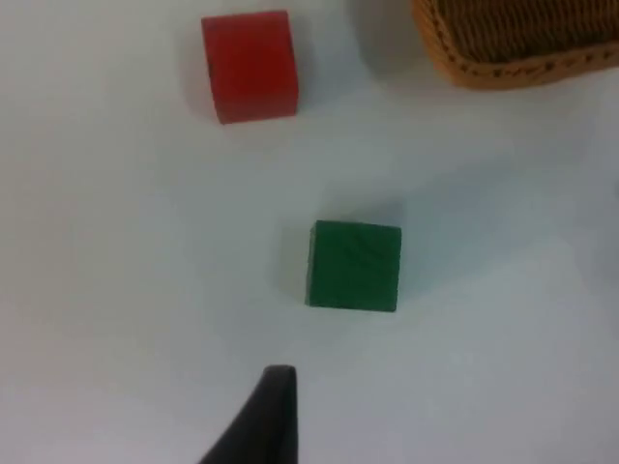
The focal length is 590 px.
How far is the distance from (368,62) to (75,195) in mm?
206

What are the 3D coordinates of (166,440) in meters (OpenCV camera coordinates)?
(-0.088, 0.119, 0.360)

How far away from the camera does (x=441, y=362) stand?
0.374 m

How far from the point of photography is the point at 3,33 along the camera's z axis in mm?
380

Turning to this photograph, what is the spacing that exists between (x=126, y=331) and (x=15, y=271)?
0.076m

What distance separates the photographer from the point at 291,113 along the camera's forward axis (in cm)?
37.7

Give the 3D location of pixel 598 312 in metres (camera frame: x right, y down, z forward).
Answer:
(0.182, 0.045, 0.384)

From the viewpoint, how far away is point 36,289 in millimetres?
363

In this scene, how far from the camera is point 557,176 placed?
392 mm

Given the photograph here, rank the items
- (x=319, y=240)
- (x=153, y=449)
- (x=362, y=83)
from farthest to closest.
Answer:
(x=362, y=83)
(x=153, y=449)
(x=319, y=240)

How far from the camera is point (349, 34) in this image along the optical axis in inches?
15.54

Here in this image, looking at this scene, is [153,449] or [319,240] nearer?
[319,240]

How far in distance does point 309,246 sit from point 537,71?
0.542 ft

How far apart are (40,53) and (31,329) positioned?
0.568ft

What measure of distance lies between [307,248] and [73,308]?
147mm

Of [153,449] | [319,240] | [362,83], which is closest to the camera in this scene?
[319,240]

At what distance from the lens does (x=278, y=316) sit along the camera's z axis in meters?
0.371

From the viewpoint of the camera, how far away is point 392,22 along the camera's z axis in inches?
15.65

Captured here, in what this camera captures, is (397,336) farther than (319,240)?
Yes

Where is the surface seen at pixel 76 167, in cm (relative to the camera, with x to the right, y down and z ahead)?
(-14.7, -4.7, 37.3)

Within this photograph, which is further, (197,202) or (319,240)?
(197,202)

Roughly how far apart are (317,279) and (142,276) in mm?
116

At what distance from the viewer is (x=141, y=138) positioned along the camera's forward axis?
14.86 inches
